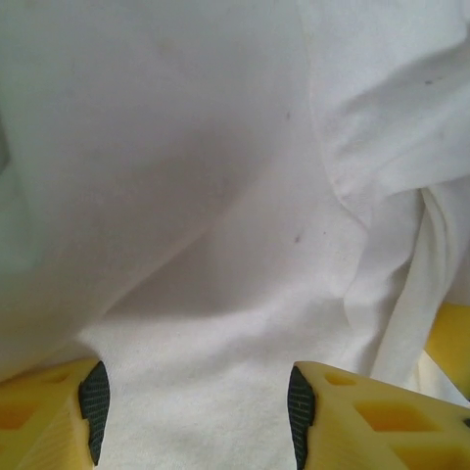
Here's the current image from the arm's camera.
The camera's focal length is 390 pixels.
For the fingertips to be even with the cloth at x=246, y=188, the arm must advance 3.1 centimetres.
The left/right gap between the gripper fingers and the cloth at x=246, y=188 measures 1.3 centimetres to the right.
